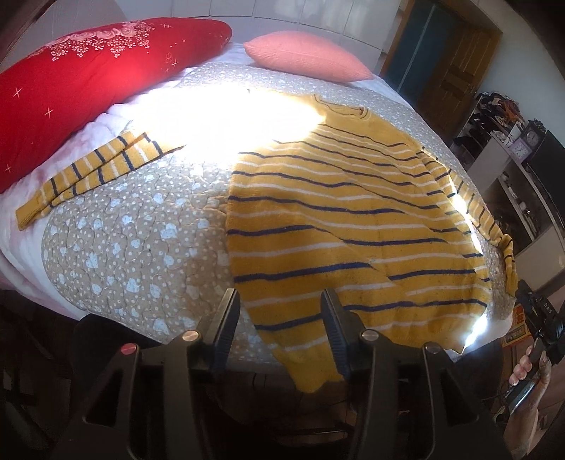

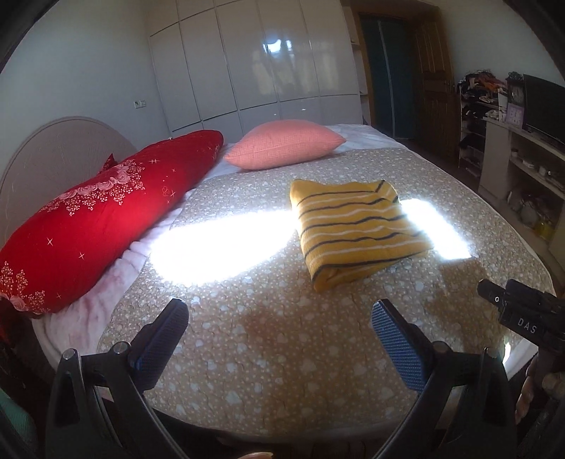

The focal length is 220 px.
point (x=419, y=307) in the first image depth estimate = 7 inches.
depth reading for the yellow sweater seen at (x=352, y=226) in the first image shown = 9 inches.
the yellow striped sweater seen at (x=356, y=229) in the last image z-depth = 12 inches.
